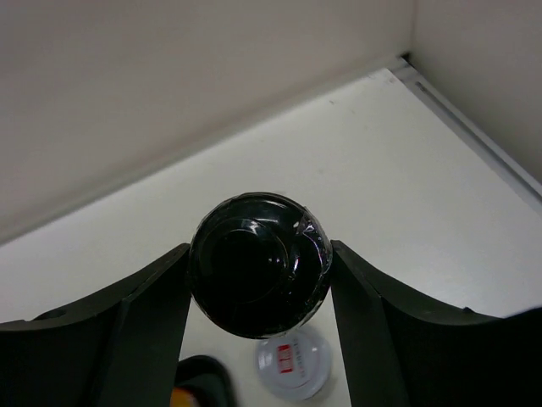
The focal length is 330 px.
Please report the distance between the lens and the point at 356,177. Answer in a sentence.
Answer:
The camera is 44.5 centimeters from the point at 356,177.
Please report the distance between the lens and the point at 333,12. Answer in a sentence.
Answer:
The camera is 47.9 centimeters from the point at 333,12.
Please report the distance between the lens and the point at 80,211. Answer in a sentence.
Answer:
The camera is 53.1 centimeters from the point at 80,211.
